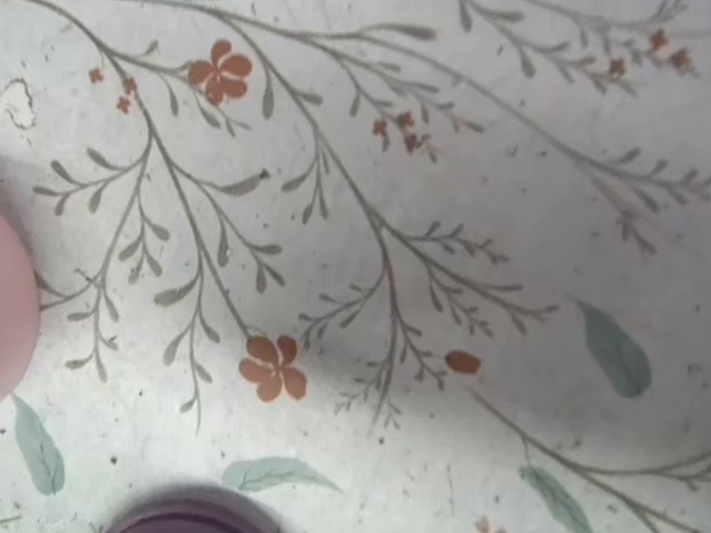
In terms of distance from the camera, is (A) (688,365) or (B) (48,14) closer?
(B) (48,14)

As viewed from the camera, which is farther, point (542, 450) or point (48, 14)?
point (542, 450)

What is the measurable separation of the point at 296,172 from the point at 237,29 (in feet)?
0.123

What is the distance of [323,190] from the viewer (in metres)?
0.157

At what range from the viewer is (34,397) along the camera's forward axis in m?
0.162

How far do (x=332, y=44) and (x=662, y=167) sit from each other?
0.083 metres

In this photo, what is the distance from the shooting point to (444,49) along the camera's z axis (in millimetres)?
154

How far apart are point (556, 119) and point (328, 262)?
0.063 metres

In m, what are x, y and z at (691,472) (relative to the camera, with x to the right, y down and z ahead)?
(0.080, 0.047, 0.173)

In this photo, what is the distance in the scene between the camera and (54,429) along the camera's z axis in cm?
16.3

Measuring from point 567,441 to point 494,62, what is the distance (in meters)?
0.091

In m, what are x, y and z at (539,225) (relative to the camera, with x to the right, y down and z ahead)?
(0.043, -0.010, 0.161)

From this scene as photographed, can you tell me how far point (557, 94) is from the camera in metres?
0.157

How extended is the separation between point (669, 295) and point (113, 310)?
5.55 inches

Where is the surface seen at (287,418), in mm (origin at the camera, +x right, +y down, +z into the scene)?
(-20, 38, 165)

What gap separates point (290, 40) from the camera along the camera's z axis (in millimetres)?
151

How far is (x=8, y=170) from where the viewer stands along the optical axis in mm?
152

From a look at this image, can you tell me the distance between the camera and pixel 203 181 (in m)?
0.155

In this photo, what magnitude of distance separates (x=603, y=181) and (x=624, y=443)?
0.203 feet

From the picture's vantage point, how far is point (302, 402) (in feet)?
0.540
